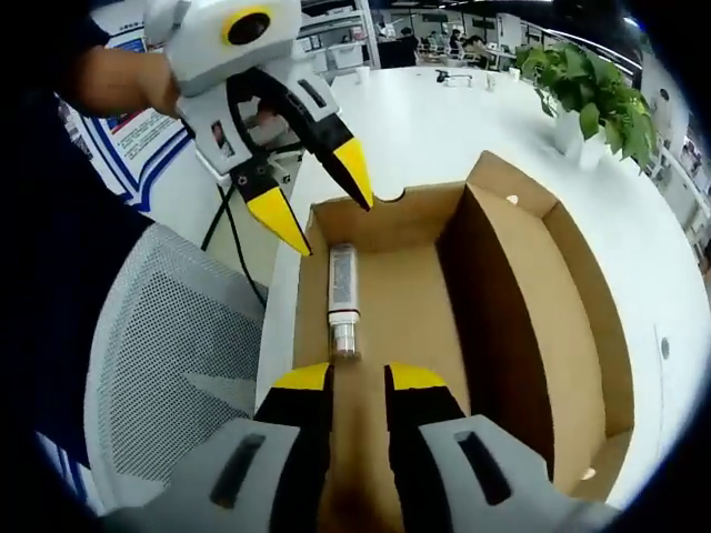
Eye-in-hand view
Query: How far back from the lens is the surface at <189, 254>? [metres] Number only.
Result: 0.205
Query: Give the depth of the surface at <377, 150> relative to the camera. [metres] Number only.
Result: 0.422
Query: Does the camera see the surface at <349, 290> at a greater distance than the surface at <209, 122>? True or false?
Result: True.
Query: Along the viewing direction, how far away is the surface at <327, 340>? [metres] Number only.
Result: 0.201
Query: Checking: how far is the surface at <361, 248> from my camera right now? [metres] Number only.
Result: 0.263
